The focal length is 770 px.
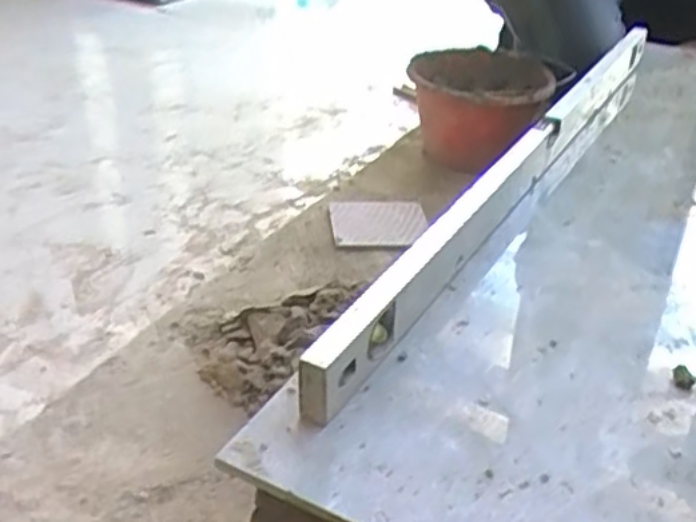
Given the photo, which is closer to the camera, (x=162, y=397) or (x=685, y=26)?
(x=162, y=397)

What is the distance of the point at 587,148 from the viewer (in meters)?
0.993

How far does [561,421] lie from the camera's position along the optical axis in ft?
1.699

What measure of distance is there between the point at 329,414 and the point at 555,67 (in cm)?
91.8

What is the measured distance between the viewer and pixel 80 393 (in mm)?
825

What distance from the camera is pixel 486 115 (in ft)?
3.937

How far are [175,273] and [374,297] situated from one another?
0.843 m

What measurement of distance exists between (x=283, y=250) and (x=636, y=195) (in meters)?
0.481

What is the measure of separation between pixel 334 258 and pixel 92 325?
16.30 inches

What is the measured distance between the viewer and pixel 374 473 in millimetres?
477

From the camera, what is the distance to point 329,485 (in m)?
0.468

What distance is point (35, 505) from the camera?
2.322 feet

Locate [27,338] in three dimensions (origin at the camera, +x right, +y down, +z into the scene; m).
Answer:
(-0.482, 0.117, 1.159)

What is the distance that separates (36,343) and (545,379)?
2.794 feet

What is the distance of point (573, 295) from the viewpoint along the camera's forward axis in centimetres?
64.6

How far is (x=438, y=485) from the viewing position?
1.536ft

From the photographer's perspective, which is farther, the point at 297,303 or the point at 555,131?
the point at 297,303

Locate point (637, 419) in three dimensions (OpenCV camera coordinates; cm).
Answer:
(19.6, 10.8, 52.2)

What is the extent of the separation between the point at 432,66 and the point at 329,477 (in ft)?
3.225

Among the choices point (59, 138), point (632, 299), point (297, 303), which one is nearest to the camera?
point (632, 299)

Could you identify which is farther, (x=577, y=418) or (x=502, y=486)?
(x=577, y=418)

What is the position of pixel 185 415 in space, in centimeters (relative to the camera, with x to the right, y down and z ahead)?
(-17.4, 16.5, 82.3)

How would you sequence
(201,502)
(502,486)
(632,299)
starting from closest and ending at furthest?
(502,486) < (632,299) < (201,502)
